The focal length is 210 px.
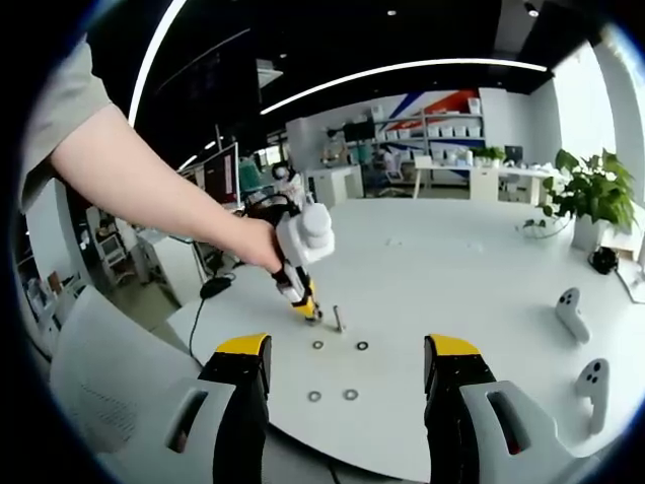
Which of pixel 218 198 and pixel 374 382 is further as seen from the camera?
pixel 218 198

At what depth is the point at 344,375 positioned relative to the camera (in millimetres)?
278

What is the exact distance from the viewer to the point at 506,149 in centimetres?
230.9

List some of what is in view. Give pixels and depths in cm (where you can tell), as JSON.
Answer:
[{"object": "potted plant", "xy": [595, 197]}, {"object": "grey chair", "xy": [110, 395]}, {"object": "stud", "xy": [338, 319], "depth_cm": 35.9}]

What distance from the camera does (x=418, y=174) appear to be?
9.258 ft

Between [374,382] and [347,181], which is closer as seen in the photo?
[374,382]

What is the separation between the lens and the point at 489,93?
294.8 centimetres

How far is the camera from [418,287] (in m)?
0.43

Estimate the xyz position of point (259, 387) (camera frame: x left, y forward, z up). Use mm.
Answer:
(27, 69, -58)

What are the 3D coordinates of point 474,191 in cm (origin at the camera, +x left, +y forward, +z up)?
(-202.8, 231.7, 69.6)

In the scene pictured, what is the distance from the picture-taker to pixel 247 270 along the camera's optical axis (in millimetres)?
679

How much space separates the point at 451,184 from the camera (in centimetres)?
438.6

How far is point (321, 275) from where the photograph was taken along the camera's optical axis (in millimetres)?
565

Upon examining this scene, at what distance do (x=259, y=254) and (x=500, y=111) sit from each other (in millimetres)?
5820

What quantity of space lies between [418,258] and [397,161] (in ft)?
13.76

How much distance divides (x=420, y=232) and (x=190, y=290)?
1888mm

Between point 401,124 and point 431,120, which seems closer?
point 431,120

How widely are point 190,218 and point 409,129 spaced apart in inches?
223.90
